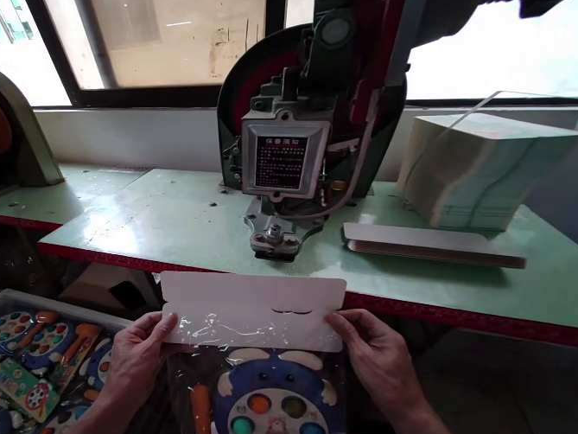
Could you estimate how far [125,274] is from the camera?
3.166ft

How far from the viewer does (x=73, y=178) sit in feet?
2.903

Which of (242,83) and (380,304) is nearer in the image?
(380,304)

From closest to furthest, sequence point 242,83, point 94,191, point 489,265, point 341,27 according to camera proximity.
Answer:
1. point 341,27
2. point 489,265
3. point 242,83
4. point 94,191

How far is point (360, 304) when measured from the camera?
0.469m

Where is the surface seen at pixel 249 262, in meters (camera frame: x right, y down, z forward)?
(-0.073, 0.109, 0.496)

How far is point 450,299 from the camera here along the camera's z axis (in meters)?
0.466

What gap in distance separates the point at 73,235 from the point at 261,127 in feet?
1.649

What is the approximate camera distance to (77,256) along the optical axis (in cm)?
47.4

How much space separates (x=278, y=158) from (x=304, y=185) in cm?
5.8

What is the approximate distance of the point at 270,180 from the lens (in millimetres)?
359

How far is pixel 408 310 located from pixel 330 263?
137 mm

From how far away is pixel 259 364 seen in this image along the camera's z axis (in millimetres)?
353

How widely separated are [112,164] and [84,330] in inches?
32.70

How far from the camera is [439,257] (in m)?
0.509

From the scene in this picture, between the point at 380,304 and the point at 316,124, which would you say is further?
the point at 380,304

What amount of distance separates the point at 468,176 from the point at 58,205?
3.450 feet

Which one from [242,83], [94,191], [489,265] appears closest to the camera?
[489,265]

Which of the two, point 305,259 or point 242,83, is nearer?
point 305,259

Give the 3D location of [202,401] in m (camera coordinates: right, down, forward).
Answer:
(-0.109, 0.310, 0.332)

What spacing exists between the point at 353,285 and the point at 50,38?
1.381 meters

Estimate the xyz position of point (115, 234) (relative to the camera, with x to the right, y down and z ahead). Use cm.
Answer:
(-37.0, 5.2, 51.6)

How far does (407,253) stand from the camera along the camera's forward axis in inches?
19.56
